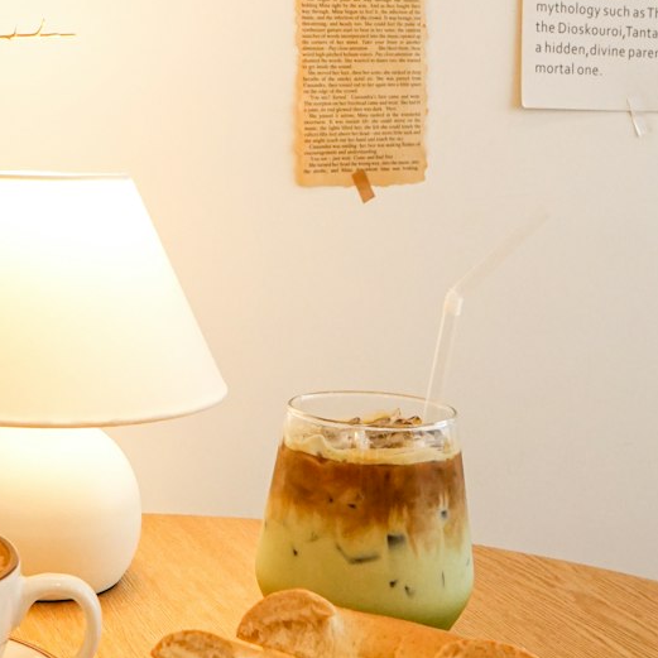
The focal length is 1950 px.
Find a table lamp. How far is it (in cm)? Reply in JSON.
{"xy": [49, 359], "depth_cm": 96.7}
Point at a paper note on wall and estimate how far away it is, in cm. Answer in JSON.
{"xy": [359, 62], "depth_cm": 134.9}
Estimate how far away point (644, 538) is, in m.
1.500
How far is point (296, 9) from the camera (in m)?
1.328
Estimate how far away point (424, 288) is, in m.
1.397
